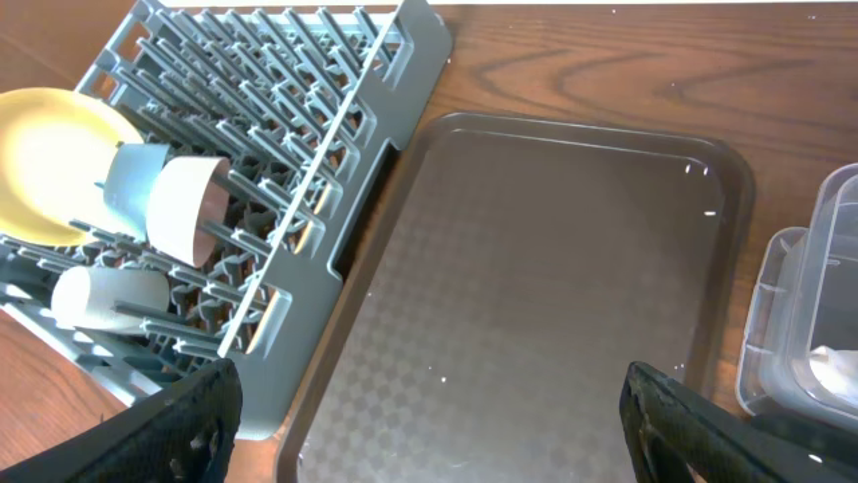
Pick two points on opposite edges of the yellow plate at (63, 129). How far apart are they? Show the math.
True size ≈ 18.1 cm
Edge pixels: (71, 91), (71, 244)
Size in pixels = 244 - 91 = 153 px
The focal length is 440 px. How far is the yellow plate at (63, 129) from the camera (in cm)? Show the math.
Depth = focal length * true size / size in pixels = 440 * 18.1 / 153 = 52.1 cm
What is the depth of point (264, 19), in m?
0.537
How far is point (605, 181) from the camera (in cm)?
37.9
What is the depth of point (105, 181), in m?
0.524
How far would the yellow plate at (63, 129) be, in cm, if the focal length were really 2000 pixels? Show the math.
Depth = focal length * true size / size in pixels = 2000 * 18.1 / 153 = 236.6 cm
